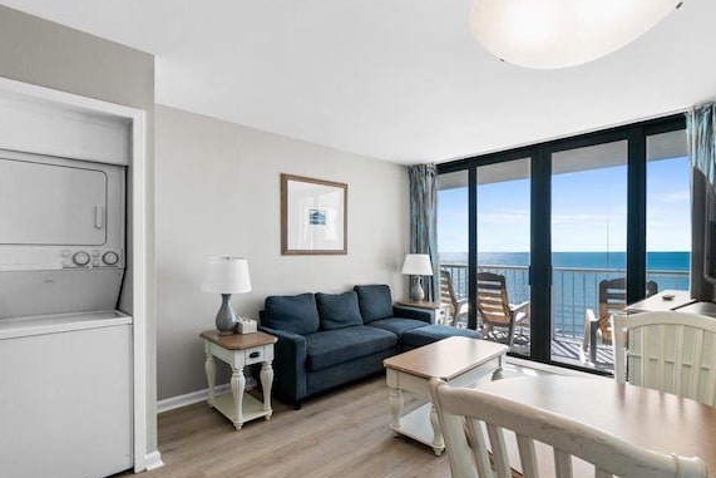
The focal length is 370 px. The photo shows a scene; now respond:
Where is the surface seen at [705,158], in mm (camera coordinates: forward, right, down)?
(2904, 2724, -631)

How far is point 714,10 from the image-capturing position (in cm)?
175

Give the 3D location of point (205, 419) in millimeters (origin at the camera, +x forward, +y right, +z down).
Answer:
(2815, -1164, 1371)

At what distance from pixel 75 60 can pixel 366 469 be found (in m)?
2.82

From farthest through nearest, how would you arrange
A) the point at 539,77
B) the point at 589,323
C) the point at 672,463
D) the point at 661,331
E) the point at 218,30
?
the point at 589,323 → the point at 539,77 → the point at 218,30 → the point at 661,331 → the point at 672,463

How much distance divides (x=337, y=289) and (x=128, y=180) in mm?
2618

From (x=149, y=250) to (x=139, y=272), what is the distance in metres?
0.14

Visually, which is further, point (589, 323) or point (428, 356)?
point (589, 323)

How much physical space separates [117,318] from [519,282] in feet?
12.9

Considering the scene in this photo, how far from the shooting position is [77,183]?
201 cm

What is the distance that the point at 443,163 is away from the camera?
16.5ft

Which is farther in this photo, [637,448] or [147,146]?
[147,146]

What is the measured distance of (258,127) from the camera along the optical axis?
3.53 meters

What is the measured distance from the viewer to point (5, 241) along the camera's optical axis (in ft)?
5.90

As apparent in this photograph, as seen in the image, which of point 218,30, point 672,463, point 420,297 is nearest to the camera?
point 672,463

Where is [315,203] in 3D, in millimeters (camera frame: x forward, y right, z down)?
(4076, -476, -392)

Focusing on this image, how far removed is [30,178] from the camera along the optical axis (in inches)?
73.5

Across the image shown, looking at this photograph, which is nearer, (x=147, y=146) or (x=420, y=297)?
(x=147, y=146)

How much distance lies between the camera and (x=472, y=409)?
68 centimetres

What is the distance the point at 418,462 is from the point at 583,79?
2.72 metres

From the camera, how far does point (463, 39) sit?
2.00m

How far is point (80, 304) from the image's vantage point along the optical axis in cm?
210

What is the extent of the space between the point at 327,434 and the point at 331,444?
0.13 meters
